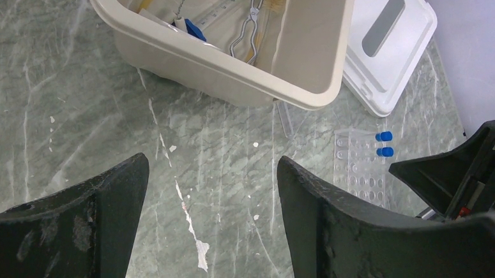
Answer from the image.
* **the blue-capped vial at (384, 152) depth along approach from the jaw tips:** 15.5 centimetres.
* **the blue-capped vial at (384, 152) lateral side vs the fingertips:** Right.
